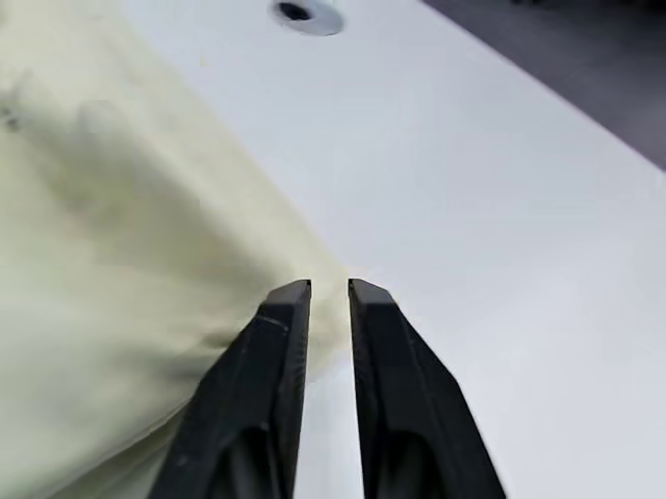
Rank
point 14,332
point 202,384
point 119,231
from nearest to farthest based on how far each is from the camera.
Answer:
point 202,384, point 14,332, point 119,231

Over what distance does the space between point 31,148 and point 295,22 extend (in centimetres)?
20.7

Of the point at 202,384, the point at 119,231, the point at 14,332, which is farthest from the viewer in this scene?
the point at 119,231

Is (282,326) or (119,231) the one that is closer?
(282,326)

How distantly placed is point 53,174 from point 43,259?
0.04 meters

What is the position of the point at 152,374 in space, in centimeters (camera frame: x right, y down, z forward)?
(-5.1, 3.0, 8.9)

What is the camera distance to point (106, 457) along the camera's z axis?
0.08 metres

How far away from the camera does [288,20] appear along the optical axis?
0.24 m

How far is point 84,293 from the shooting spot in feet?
0.34

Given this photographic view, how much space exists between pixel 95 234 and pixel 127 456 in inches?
3.07

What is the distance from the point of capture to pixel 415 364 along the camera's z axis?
6.3cm

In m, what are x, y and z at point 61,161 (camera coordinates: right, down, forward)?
(-0.106, -0.041, 0.123)

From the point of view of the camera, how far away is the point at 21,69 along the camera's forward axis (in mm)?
139

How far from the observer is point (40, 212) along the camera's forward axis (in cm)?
11.6

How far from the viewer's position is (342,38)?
24.7 cm

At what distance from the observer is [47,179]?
0.396ft

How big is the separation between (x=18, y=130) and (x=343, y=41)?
21.8 cm

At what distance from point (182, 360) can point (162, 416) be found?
0.01m

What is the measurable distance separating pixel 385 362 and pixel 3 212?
14.2 centimetres

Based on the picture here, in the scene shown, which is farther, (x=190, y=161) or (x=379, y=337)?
(x=190, y=161)

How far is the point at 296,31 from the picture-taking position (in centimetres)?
23.7

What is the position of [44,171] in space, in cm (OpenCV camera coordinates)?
(-11.2, -3.7, 12.1)

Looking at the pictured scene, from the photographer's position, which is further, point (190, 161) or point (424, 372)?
point (190, 161)
